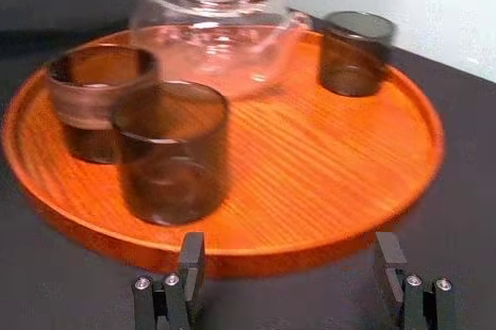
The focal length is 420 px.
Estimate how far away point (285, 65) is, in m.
0.351
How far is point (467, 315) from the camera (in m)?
0.207
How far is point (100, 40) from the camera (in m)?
0.414
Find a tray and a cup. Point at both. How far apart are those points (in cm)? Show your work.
Tray: pixel (328, 166), depth: about 29.5 cm
Cup: pixel (169, 124), depth: about 26.0 cm
Gap in the image plane: about 10.7 cm
Depth gap = 29.5 - 26.0 = 3.5 cm
Straight-line distance = sqrt(gap in the image plane^2 + depth gap^2) = sqrt(10.7^2 + 3.5^2) = 11.3 cm
